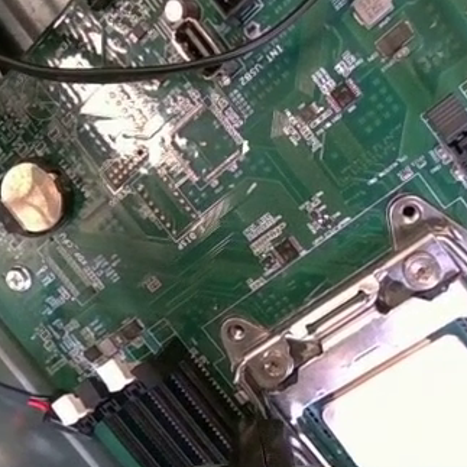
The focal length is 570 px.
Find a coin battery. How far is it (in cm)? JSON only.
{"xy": [33, 197], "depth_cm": 16.3}
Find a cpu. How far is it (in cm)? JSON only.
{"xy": [424, 411], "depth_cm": 14.8}
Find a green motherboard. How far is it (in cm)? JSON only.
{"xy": [185, 151], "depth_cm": 15.3}
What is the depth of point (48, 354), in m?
0.185
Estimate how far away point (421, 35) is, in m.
0.130
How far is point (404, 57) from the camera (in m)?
0.132
